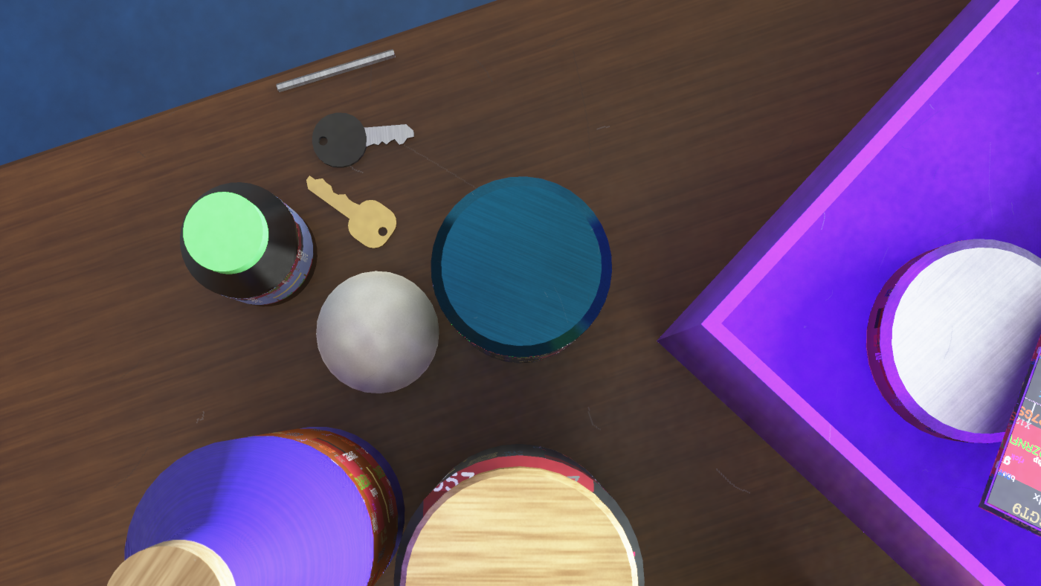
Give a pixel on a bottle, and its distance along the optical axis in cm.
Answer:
(247, 245), 59.9 cm

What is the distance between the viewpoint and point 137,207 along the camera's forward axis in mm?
701

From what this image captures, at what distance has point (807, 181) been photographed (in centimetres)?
67.6

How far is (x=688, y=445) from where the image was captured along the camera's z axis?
27.36 inches

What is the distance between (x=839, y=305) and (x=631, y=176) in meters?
0.107

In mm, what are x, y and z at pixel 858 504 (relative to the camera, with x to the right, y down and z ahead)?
(130, 81, 615)

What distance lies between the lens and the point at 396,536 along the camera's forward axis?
65.2 centimetres

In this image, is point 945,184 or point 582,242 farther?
point 945,184

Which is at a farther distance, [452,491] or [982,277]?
[982,277]

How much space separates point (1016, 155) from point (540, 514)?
0.973 ft

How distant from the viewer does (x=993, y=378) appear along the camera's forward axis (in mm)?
659

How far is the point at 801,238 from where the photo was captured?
0.698 meters

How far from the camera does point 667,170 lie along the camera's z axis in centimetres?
70.3

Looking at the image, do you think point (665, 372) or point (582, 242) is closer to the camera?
point (582, 242)

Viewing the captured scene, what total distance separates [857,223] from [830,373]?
0.219 feet

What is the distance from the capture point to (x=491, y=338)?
0.576 m

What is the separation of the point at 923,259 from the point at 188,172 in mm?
318

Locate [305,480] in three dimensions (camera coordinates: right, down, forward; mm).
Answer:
(-67, 58, 497)
